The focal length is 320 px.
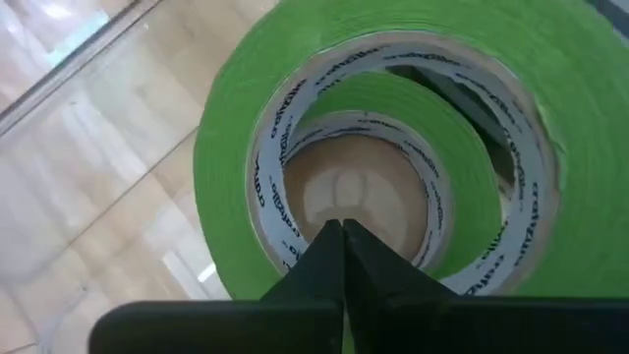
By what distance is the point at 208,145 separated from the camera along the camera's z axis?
0.324 ft

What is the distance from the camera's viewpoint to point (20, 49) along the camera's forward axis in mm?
189

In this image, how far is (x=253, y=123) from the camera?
0.096 meters

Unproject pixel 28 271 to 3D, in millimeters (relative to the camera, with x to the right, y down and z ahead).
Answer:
(-149, 48, 166)

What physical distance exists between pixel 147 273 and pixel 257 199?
0.328ft

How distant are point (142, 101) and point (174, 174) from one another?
0.154ft

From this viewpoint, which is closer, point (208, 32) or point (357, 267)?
point (357, 267)

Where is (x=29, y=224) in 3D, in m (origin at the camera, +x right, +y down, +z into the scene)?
(-0.152, 0.024, 0.170)

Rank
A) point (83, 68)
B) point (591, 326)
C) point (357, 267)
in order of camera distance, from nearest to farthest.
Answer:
point (591, 326)
point (357, 267)
point (83, 68)

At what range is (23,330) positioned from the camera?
0.162 metres

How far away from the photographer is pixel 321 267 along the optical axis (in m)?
0.070

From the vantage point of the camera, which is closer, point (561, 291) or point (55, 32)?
point (561, 291)

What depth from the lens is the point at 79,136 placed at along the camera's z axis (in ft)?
0.580

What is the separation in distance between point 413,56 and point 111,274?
6.77 inches

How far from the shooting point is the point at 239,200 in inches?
3.87

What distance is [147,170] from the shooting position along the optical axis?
6.71 inches

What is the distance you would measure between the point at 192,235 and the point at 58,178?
0.274ft
